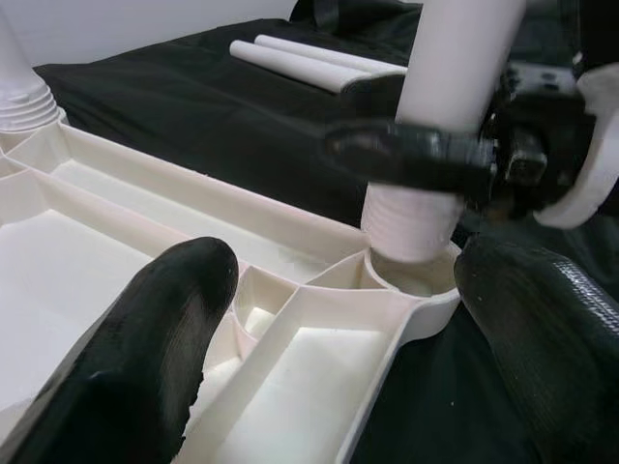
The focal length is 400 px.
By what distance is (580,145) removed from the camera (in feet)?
0.472

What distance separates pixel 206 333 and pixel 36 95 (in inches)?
11.12

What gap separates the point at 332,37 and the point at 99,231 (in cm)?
54.3

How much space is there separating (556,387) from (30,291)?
0.868ft

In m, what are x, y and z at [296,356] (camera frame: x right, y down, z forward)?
(-0.010, 0.063, 0.199)

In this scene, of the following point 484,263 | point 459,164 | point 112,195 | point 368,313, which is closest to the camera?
point 484,263

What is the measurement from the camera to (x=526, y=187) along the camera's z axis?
16.0cm

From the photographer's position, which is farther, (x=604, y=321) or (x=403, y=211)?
(x=403, y=211)

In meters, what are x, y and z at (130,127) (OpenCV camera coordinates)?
(-0.184, -0.105, 0.385)

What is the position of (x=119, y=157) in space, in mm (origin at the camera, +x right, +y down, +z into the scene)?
(-148, -57, 293)

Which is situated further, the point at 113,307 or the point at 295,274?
the point at 295,274

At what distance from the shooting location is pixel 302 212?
0.243 metres

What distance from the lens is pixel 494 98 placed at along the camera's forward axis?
158 millimetres

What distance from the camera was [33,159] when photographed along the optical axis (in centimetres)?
28.0

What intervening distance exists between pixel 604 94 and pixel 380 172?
0.265 ft

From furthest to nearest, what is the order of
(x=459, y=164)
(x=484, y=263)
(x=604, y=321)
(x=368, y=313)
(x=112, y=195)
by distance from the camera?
(x=112, y=195), (x=368, y=313), (x=459, y=164), (x=484, y=263), (x=604, y=321)

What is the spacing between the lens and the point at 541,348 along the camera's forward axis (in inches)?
2.71

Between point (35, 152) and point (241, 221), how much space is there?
161 millimetres

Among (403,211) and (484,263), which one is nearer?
(484,263)

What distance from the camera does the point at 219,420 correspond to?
6.69 inches

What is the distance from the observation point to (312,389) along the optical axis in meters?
0.186

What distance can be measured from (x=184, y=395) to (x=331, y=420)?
12.0cm

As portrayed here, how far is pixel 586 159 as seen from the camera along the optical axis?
144mm
